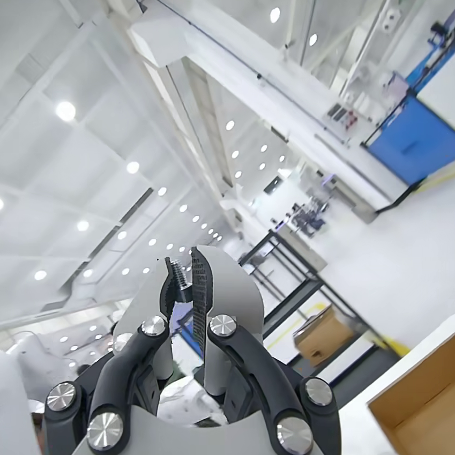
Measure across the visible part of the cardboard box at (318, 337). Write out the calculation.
Physical span ~ 26.9 cm
Endpoints: (300, 354), (339, 320)
Span in pixels = sqrt((339 - 300)**2 + (354 - 320)**2) = 52 px
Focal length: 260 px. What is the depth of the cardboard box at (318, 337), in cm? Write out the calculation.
Distance from the camera = focal length * physical span / span in pixels = 260 * 26.9 / 52 = 134.5 cm
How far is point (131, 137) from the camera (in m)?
3.168
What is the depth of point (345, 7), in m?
3.403
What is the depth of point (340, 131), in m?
3.131
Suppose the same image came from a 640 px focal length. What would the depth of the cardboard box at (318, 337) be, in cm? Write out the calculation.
Distance from the camera = focal length * physical span / span in pixels = 640 * 26.9 / 52 = 331.1 cm
